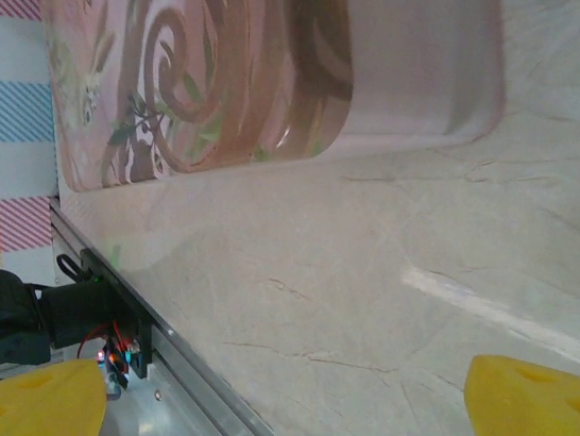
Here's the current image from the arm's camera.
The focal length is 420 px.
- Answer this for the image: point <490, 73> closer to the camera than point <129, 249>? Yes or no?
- Yes
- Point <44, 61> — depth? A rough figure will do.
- 61 cm
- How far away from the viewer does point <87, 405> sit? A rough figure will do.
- 9 cm
